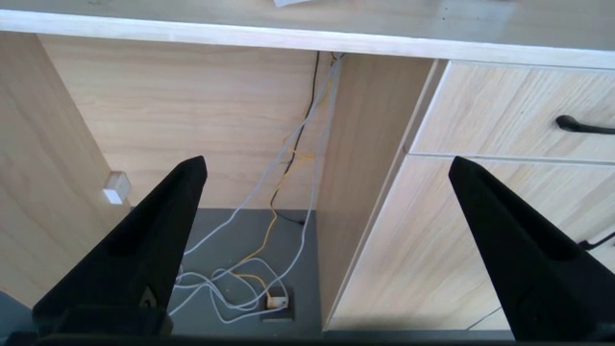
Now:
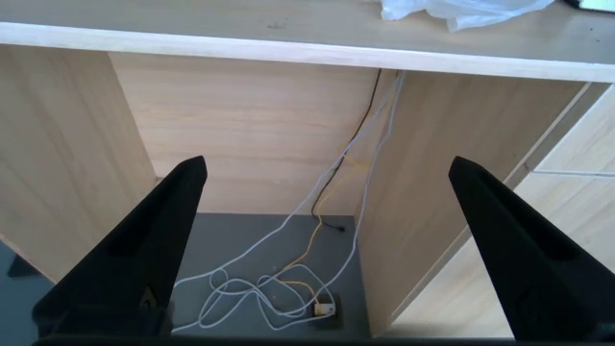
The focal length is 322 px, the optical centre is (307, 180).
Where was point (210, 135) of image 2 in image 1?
[158, 128]
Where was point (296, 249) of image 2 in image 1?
[254, 242]
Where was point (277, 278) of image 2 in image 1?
[232, 271]
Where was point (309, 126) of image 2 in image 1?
[256, 118]
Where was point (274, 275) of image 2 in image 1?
[229, 268]
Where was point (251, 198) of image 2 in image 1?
[209, 191]
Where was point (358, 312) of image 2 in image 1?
[311, 306]
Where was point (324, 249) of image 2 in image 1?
[282, 243]
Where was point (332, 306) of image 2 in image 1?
[284, 299]
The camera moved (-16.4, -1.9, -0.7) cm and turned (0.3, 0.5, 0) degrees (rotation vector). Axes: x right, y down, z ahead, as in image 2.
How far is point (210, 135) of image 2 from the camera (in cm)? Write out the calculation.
In image 1: (158, 128)
Lens distortion: small
Without the rotation = (158, 128) rotated by (-0.3, -0.5, 0) degrees = (155, 130)
Shift in x = 155 - 210 = -55 px
Pixels from centre = 155 - 307 = -152 px
Depth = (focal length × move right - pixels from centre × move ahead) / shift = (322 × (-16.4) - (-152) × (-0.7)) / (-55) = (-5280.8 - 106.4) / (-55) = -5387.2 / (-55) = 97.9 cm
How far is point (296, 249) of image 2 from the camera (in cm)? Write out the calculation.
In image 1: (254, 242)
Lens distortion: small
Without the rotation = (254, 242) rotated by (-0.3, -0.5, 0) degrees = (251, 244)
Shift in x = 251 - 296 = -45 px
Pixels from centre = 251 - 307 = -56 px
Depth = (focal length × move right - pixels from centre × move ahead) / shift = (322 × (-16.4) - (-56) × (-0.7)) / (-45) = (-5280.8 - 39.2) / (-45) = -5320 / (-45) = 118.2 cm
